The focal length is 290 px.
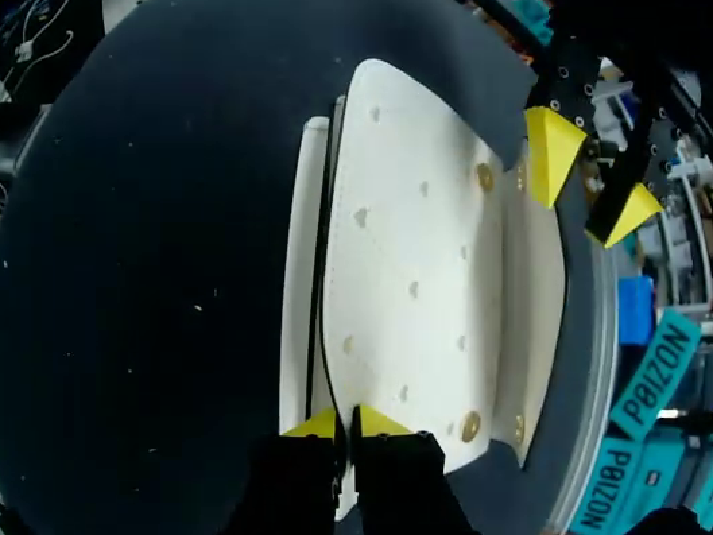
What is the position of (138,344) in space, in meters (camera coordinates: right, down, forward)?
(-0.096, 0.031, 0.096)

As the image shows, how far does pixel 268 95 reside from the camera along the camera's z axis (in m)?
0.14

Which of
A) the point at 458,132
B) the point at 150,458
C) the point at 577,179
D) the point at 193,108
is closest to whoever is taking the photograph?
the point at 150,458

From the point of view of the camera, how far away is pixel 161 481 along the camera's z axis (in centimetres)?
8.4

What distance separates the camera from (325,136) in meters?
0.16

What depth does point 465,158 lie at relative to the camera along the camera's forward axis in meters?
0.16

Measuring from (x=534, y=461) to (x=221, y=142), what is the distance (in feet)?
1.37

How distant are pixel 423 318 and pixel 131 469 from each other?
0.17m

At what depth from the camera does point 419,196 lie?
0.14m

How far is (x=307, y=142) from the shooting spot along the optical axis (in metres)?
0.15

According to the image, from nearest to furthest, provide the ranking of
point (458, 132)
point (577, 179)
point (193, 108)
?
point (193, 108)
point (458, 132)
point (577, 179)

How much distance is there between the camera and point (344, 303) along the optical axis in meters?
0.11

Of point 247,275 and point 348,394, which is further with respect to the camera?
point 247,275

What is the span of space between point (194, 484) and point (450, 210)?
0.20 m

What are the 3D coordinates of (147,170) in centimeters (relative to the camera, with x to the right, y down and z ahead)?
(-10.1, -5.1, 10.8)

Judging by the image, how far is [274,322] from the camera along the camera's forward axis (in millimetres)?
128

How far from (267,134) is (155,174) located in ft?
0.21

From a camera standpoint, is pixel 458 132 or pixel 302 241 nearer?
pixel 302 241

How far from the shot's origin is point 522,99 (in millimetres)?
342

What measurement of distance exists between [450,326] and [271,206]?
0.364ft

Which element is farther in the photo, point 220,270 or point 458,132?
point 458,132

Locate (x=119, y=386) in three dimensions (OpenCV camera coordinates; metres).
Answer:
(-0.107, 0.050, 0.087)

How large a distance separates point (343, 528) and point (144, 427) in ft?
0.43
